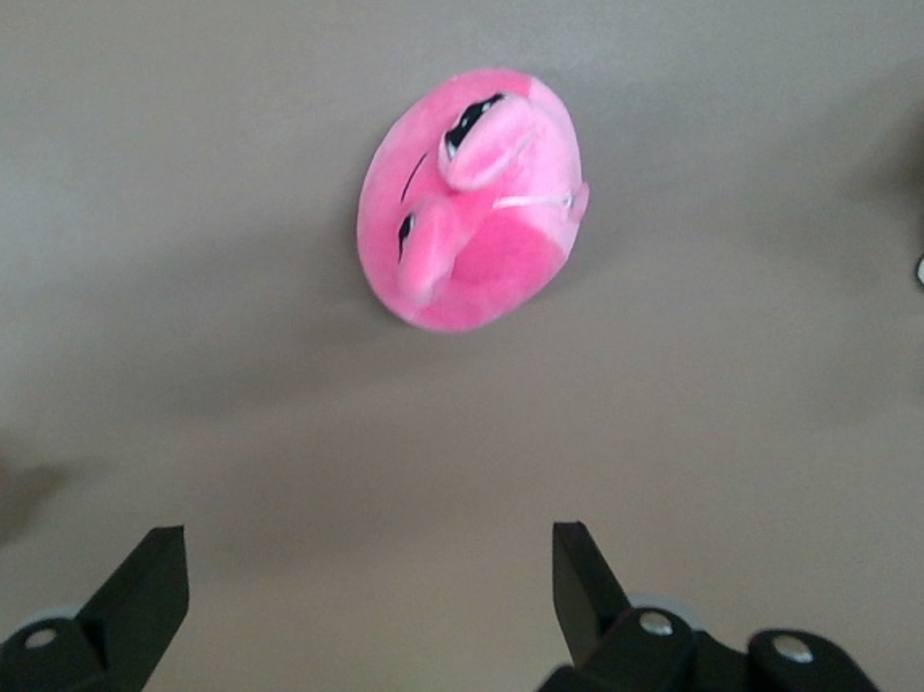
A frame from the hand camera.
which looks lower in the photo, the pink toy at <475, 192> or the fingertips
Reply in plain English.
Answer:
The fingertips are lower in the photo.
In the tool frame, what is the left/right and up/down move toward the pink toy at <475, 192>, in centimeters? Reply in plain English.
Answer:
The planar move that aligns the end effector with the pink toy at <475, 192> is 5cm to the right and 10cm up.
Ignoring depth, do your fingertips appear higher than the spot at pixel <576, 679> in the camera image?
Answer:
Yes.
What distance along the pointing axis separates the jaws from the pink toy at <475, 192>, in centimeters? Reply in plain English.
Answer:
Along the tool axis, the pink toy at <475, 192> sits beyond the tool tip by 21cm.
